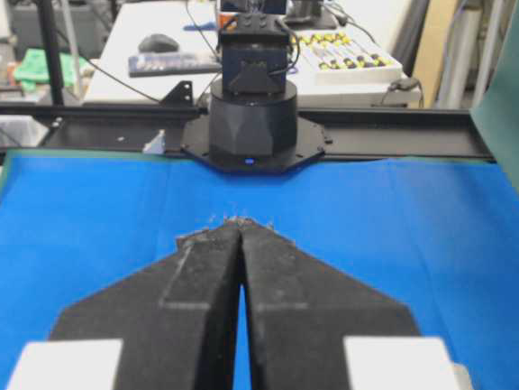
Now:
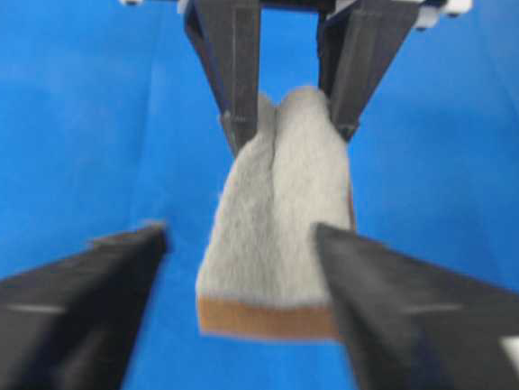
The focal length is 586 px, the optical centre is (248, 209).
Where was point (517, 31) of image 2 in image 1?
[427, 210]
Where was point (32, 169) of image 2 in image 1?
[66, 298]
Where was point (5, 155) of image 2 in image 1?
[45, 289]
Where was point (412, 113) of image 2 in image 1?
[350, 262]
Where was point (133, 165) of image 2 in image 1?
hidden
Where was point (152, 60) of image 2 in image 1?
[158, 227]
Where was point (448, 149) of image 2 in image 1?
[377, 286]
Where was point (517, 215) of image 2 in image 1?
[428, 329]
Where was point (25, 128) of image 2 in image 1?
[61, 271]
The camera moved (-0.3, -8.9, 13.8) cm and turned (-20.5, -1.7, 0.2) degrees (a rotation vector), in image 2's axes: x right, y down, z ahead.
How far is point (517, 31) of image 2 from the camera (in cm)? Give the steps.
Same point in image 1: (427, 210)
Lens distortion: small
Without the rotation = (427, 210) rotated by (20.5, 1.7, -0.2) degrees = (459, -11)
Parallax in x = 459 − 517 = -58 px
Pixels from centre = 459 − 248 = 211 px
Depth = (focal length × move right − pixels from centre × move ahead) ÷ parallax = (586 × (-0.3) − 211 × 13.8) ÷ (-58) = (-175.8 − 2911.8) ÷ (-58) = -3087.6 ÷ (-58) = 53.2 cm
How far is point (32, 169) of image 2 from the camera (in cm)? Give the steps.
Same point in image 1: (66, 298)
Lens distortion: small
Without the rotation = (66, 298) rotated by (20.5, 1.7, -0.2) degrees = (83, 87)
Parallax in y = 87 − 169 = -82 px
Pixels from centre = 87 − 209 = -122 px
Depth = (focal length × move down − pixels from centre × move ahead) ÷ parallax = (586 × (-8.9) − (-122) × 13.8) ÷ (-82) = (-5215.4 − (-1683.6)) ÷ (-82) = -3531.8 ÷ (-82) = 43.1 cm
